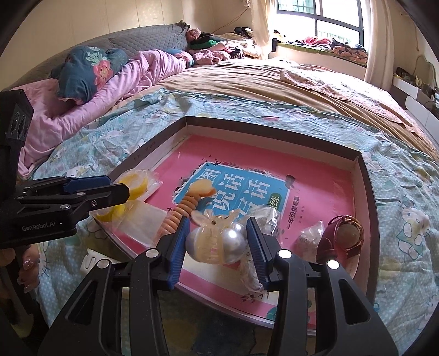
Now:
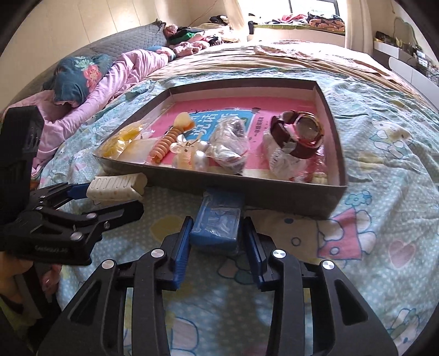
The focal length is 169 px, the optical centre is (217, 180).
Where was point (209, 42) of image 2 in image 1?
[230, 53]
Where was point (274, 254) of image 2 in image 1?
on the gripper
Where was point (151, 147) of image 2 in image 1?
[159, 223]
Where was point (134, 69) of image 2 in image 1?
[148, 71]
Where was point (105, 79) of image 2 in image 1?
[116, 77]
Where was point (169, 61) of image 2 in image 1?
[187, 67]
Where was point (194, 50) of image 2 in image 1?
[214, 60]
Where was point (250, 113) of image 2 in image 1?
[284, 186]
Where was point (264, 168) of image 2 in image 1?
hidden
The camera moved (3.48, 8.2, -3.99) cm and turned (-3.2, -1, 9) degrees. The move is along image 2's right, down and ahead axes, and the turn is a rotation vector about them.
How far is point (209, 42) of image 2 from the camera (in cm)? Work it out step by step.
Same point in image 1: (230, 53)
Lens distortion: too large to triangulate
Estimated depth ≈ 146.4 cm
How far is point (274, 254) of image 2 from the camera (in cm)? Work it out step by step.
Same point in image 1: it moves with the camera, so can't triangulate
Estimated depth ≈ 7.3 cm
